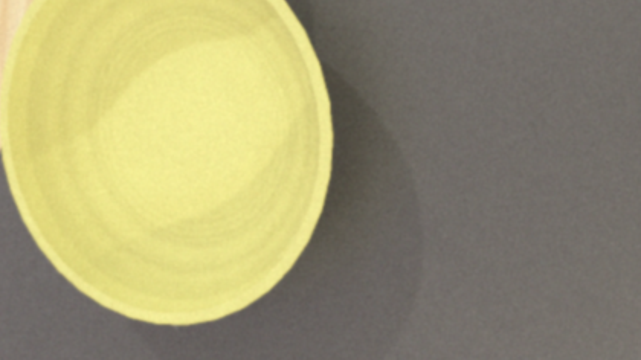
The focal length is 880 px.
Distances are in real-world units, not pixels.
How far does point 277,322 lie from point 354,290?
2.6 cm

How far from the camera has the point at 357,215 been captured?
233mm

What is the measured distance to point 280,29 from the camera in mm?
220

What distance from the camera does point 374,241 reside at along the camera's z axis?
232 millimetres

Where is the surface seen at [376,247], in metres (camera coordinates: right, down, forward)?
(0.015, 0.018, 0.232)

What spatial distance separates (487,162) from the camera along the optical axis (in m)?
0.217

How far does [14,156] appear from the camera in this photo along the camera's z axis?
247mm

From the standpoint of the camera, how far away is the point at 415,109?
0.222 metres

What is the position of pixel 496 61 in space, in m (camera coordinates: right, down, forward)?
(0.043, -0.029, 0.213)

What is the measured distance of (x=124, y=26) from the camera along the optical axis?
0.245 metres

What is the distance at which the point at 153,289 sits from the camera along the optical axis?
0.242m

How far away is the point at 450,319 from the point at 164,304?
0.076 m

